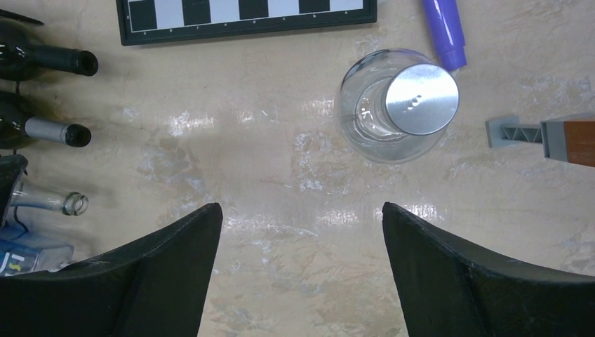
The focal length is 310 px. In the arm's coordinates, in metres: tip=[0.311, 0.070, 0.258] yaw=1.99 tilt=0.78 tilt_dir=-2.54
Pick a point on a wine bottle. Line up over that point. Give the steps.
Wine bottle: at (27, 56)
Where the gripper would land: (333, 183)
Offset right in the image ≈ -0.358 m
Offset up in the image ≈ 0.153 m
Image right, in the arm's axes = (cos(yaw), sin(yaw)) = (cos(1.99), sin(1.99)) = (-0.407, 0.913)
Image up, in the arm's axes = (-sin(yaw), cos(yaw)) = (-0.913, -0.407)
Move = offset right * image right + offset up * image up = -0.358 * (-0.407, 0.913) + 0.153 * (-0.913, -0.407) = (0.006, -0.389) m
Goal = tip + move = (0.311, 0.070) + (0.006, -0.389) = (0.317, -0.319) m
Length of the move = sqrt(0.006^2 + (-0.389)^2) = 0.389 m
Lined up to begin with (within 0.02 m)? 0.389 >= 0.02, so no
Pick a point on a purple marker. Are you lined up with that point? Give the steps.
Purple marker: at (445, 17)
Where the gripper would land: (333, 183)
Offset right in the image ≈ 0.119 m
Offset up in the image ≈ 0.180 m
Image right, in the arm's axes = (cos(yaw), sin(yaw)) = (cos(1.99), sin(1.99)) = (-0.407, 0.913)
Image up, in the arm's axes = (-sin(yaw), cos(yaw)) = (-0.913, -0.407)
Move = offset right * image right + offset up * image up = 0.119 * (-0.407, 0.913) + 0.180 * (-0.913, -0.407) = (-0.213, 0.035) m
Goal = tip + move = (0.311, 0.070) + (-0.213, 0.035) = (0.098, 0.105) m
Length of the move = sqrt((-0.213)^2 + 0.035^2) = 0.216 m
Lined up (within 0.02 m)? 0.216 >= 0.02, so no
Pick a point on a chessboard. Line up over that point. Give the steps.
Chessboard: at (158, 21)
Where the gripper would land: (333, 183)
Offset right in the image ≈ -0.215 m
Offset up in the image ≈ 0.201 m
Image right, in the arm's axes = (cos(yaw), sin(yaw)) = (cos(1.99), sin(1.99)) = (-0.407, 0.913)
Image up, in the arm's axes = (-sin(yaw), cos(yaw)) = (-0.913, -0.407)
Move = offset right * image right + offset up * image up = -0.215 * (-0.407, 0.913) + 0.201 * (-0.913, -0.407) = (-0.096, -0.278) m
Goal = tip + move = (0.311, 0.070) + (-0.096, -0.278) = (0.215, -0.208) m
Length of the move = sqrt((-0.096)^2 + (-0.278)^2) = 0.294 m
Lined up to begin with (within 0.02 m)? 0.294 >= 0.02, so no
